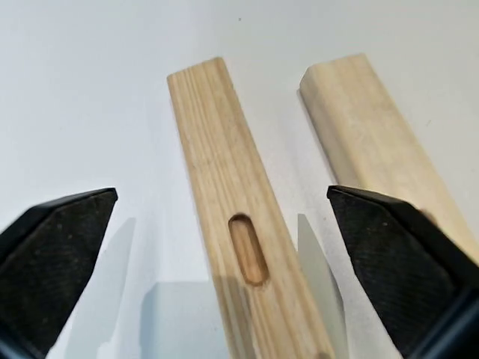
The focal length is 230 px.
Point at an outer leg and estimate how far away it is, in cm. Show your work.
Location: (240, 240)
Edge pixels: (203, 232), (278, 206)
Apparent size = √((278 - 203)² + (232 - 206)²) = 79 px
Real size ≈ 3.9 cm
Depth = focal length · real size / apparent size = 230 · 3.9 / 79 = 11.4 cm
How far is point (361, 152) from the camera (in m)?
0.12
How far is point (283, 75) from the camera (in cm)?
16.8
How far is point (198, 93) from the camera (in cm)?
14.2
